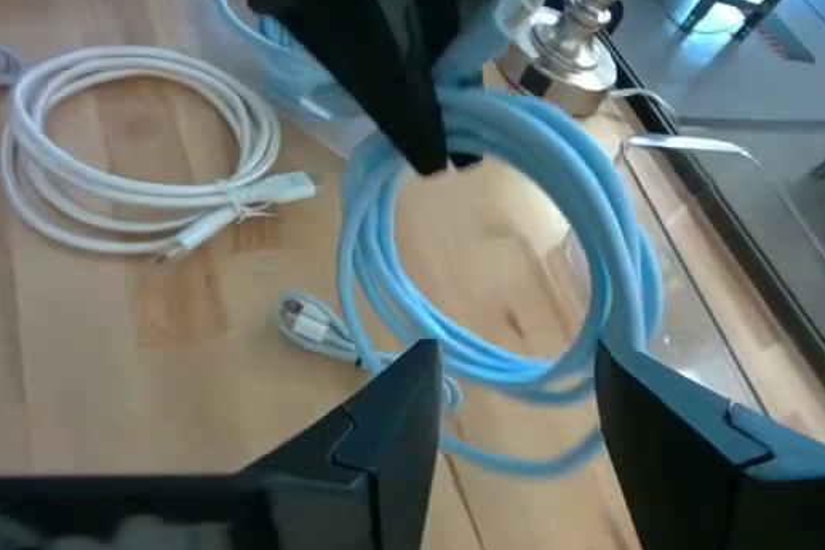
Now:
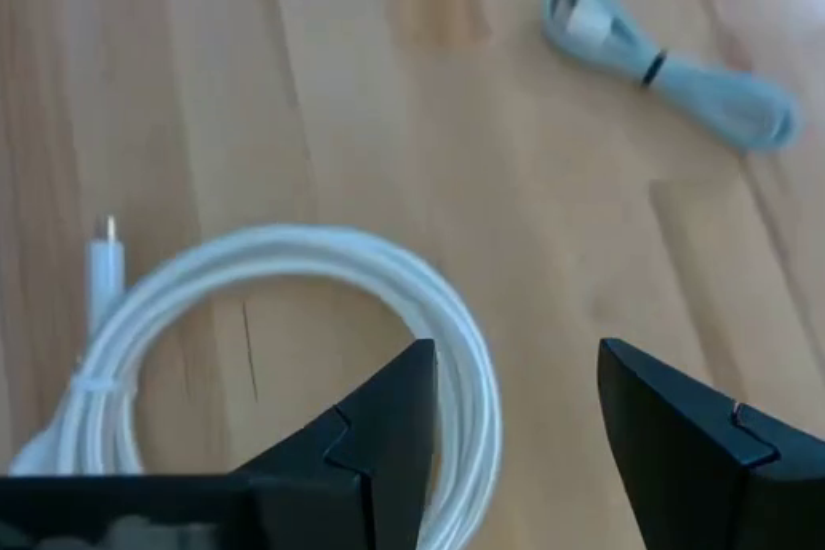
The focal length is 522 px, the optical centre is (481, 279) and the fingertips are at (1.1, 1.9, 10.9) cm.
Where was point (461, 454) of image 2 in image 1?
out of view
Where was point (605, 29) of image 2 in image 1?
[324, 329]
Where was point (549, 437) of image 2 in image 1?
out of view
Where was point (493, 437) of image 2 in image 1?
out of view
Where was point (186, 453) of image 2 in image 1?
out of view
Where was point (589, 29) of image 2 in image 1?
[312, 329]
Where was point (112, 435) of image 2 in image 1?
out of view
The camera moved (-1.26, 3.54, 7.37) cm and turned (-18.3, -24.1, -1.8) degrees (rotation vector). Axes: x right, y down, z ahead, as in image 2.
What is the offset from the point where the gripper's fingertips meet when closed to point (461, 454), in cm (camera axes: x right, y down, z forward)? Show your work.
Match in image 1: out of view, so can't triangulate
Depth ≈ 17.1 cm
Right of the camera = (x - centre x) · depth / focal length = (461 - 481) · 17.1 / 522 = -0.7 cm
Down from the camera = (y - centre y) · depth / focal length = (454 - 279) · 17.1 / 522 = 5.7 cm
Offset = (right, down, depth) - fingertips = (-0.7, 5.7, 17.1) - (1.1, 1.9, 10.9) = (-1.8, 3.8, 6.2) cm
Between the fingers? no
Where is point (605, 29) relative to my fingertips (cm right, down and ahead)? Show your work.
Match in image 1: (324, 329)
Lens distortion: small
With the camera's turn undone = (324, 329) rotated by (18.3, 24.1, 1.8) degrees = (551, 157)
Shift in y = 157 - 29 = 128 px
Pixels from centre = 157 - 279 = -122 px
Depth = (focal length · move down - pixels from centre · move ahead) / shift = (522 · 3.54 - (-122) · 7.37) / 128 = (1847.88 - (-899.14)) / 128 = 2747.02 / 128 = 21.5 cm
Right of the camera = (x - centre x) · depth / focal length = (605 - 481) · 21.5 / 522 = 5.1 cm
Down from the camera = (y - centre y) · depth / focal length = (29 - 279) · 21.5 / 522 = -10.3 cm
Offset = (right, down, depth) - fingertips = (5.1, -10.3, 21.5) - (1.1, 1.9, 10.9) = (4.0, -12.2, 10.6) cm
Between the fingers? no
